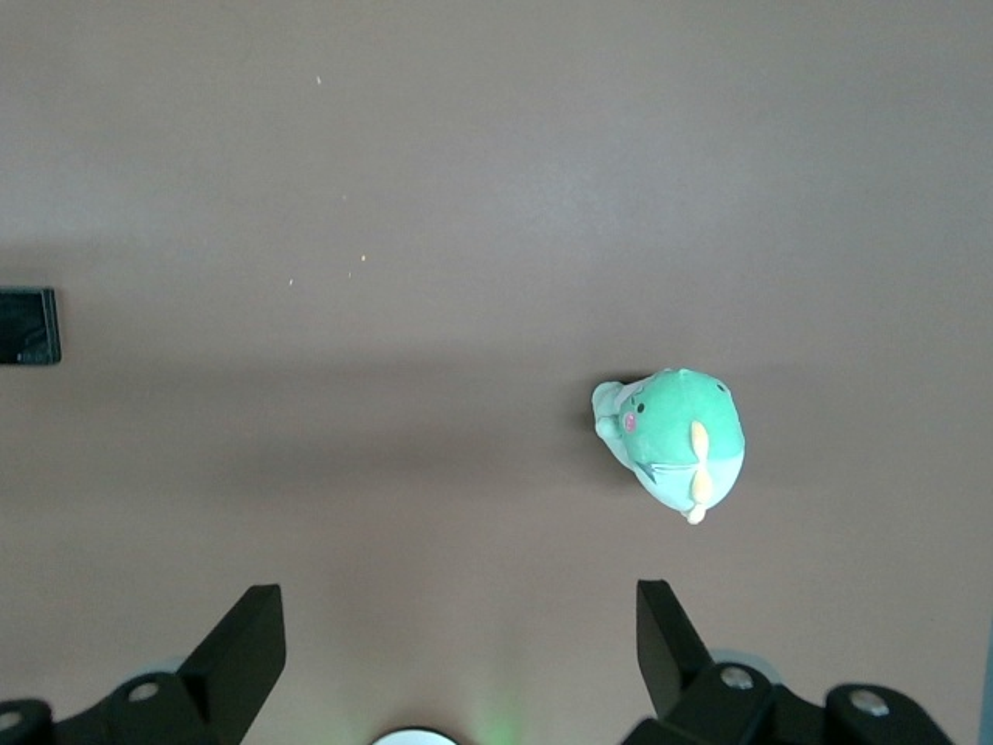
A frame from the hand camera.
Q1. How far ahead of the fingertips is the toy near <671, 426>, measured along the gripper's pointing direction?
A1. about 304 millimetres

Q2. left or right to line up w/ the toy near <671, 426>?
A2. right

